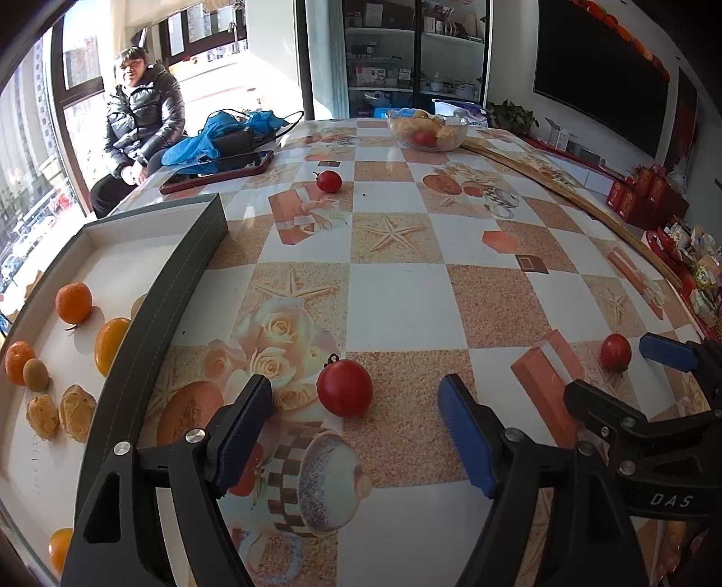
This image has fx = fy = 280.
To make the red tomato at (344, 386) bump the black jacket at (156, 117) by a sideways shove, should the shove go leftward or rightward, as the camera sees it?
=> leftward
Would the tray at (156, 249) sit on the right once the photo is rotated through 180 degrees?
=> yes
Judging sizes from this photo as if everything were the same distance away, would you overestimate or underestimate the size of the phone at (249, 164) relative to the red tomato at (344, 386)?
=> underestimate
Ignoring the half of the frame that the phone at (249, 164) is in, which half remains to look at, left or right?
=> right
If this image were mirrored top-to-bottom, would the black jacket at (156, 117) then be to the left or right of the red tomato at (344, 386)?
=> left
